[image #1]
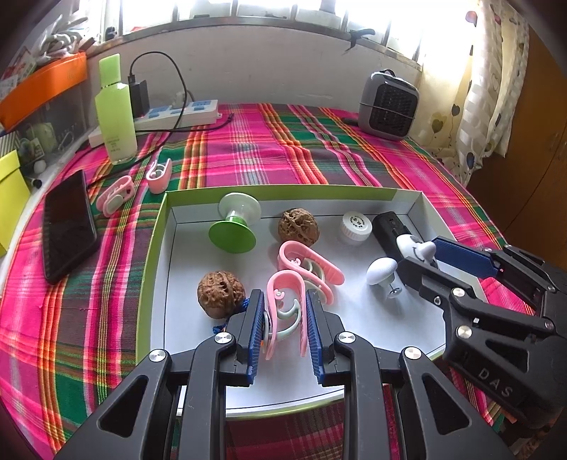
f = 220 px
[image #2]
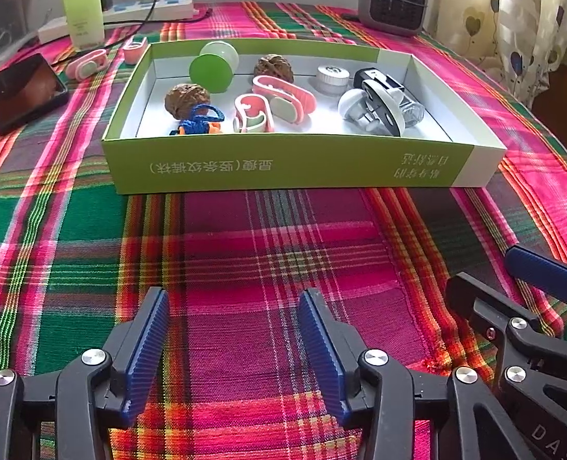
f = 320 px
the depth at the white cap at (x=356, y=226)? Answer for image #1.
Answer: 17 cm, roughly.
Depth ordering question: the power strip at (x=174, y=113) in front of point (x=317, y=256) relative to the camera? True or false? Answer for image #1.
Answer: False
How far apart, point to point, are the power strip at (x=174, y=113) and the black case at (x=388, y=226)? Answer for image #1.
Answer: They're about 36 cm apart.
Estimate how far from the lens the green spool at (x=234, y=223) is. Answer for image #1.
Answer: 13 cm.
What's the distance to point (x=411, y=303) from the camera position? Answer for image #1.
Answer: 15 cm or so.
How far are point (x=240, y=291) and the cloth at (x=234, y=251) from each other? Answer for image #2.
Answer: ~2 cm
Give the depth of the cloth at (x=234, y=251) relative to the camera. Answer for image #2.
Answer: Looks like 14 cm.
